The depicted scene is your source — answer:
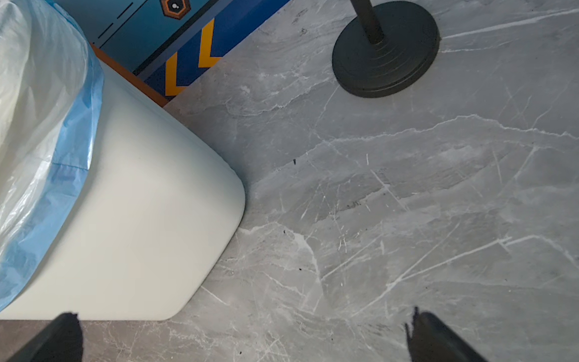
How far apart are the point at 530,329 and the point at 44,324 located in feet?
2.089

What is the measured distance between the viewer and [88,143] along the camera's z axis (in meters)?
0.213

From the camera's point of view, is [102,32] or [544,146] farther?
[102,32]

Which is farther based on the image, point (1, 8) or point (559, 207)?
point (559, 207)

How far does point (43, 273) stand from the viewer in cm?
23.9

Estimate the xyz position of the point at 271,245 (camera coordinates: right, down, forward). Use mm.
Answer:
(-23, 64, 378)

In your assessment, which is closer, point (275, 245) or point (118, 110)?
point (118, 110)

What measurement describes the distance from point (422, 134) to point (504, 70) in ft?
0.281

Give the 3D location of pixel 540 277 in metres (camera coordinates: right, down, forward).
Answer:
(0.172, 0.060, 0.270)

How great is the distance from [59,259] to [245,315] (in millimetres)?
193

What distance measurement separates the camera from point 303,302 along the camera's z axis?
1.125 feet

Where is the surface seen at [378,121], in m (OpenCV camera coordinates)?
(0.091, -0.062, 0.365)

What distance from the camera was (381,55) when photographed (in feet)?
1.199

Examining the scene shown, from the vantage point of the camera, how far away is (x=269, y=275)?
36.9cm

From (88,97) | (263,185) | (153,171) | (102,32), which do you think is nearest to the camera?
(88,97)

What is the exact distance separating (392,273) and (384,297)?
2.0 cm

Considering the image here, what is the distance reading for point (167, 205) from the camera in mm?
299

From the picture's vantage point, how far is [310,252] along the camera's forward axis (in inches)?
13.97

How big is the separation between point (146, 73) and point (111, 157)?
1.161 feet

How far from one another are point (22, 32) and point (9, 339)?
64.0 cm

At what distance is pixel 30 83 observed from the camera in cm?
16.8

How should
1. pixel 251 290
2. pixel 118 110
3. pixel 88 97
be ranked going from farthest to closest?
1. pixel 251 290
2. pixel 118 110
3. pixel 88 97

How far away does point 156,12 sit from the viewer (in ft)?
1.511
